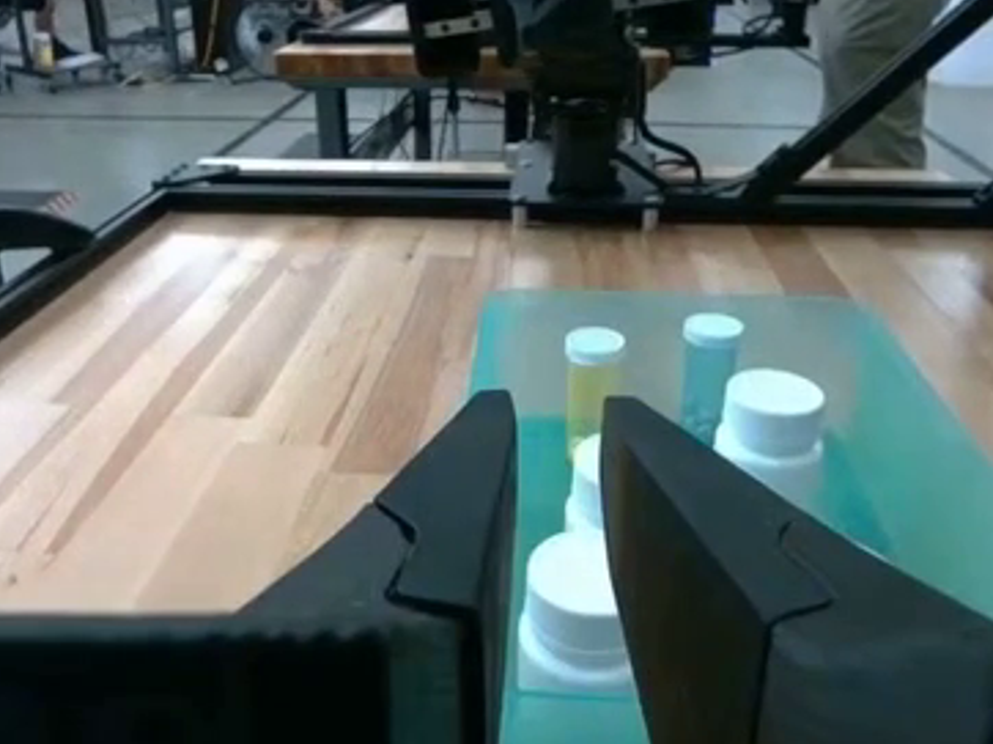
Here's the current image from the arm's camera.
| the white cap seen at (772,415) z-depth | 33.0 cm |
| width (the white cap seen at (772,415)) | 3.5 cm |
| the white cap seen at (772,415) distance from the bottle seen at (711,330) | 9.1 cm |
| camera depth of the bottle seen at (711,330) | 41.7 cm |
